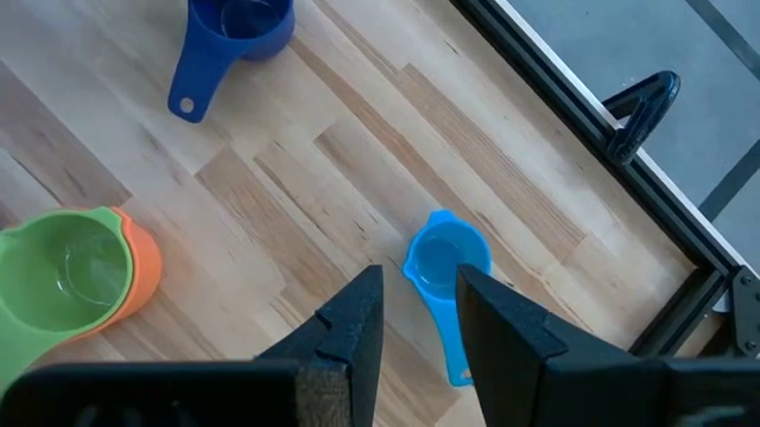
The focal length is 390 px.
<question>Moving the light blue cup located at (448, 261) toward the green cup located at (65, 273): is that a move to the left or to the right in this view? Return JSON.</question>
<answer>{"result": "left"}</answer>
<question>If the orange cup located at (140, 267) were moved to the right, would it end up farther from the gripper? Return JSON.</question>
<answer>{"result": false}</answer>
